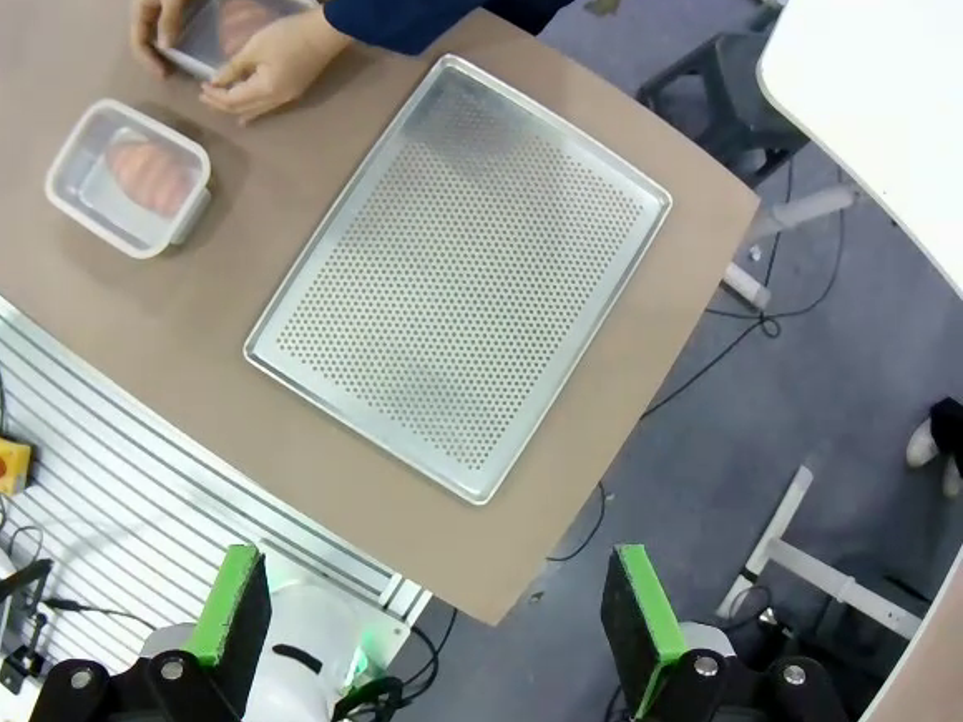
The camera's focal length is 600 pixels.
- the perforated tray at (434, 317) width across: 307 millimetres
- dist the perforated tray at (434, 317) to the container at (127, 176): 372 millimetres
